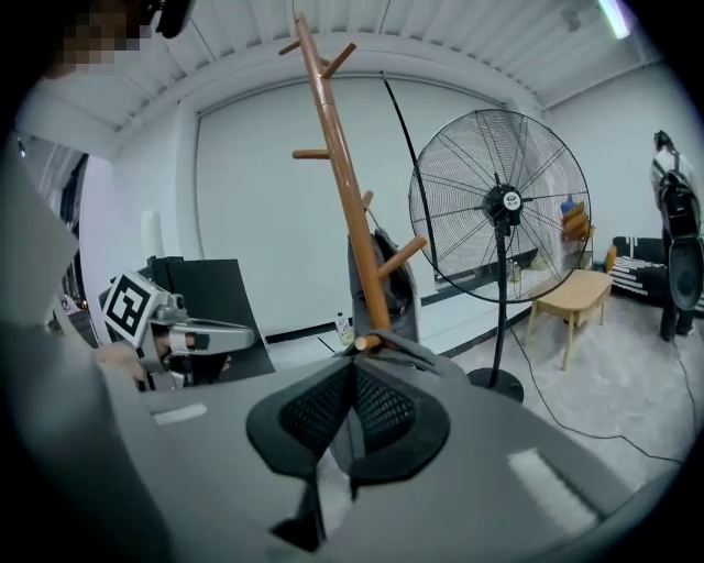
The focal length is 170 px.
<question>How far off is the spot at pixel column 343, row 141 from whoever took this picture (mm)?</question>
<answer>224 mm.</answer>
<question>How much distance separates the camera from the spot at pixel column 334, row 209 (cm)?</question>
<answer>About 109.9 cm.</answer>
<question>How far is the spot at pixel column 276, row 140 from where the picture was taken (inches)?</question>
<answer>About 39.1 in.</answer>
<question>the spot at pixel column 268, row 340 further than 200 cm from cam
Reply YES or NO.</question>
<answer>NO</answer>
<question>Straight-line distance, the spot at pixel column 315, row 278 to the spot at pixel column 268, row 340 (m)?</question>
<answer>approx 0.619 m</answer>
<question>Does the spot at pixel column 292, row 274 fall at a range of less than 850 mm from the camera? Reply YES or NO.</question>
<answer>NO</answer>
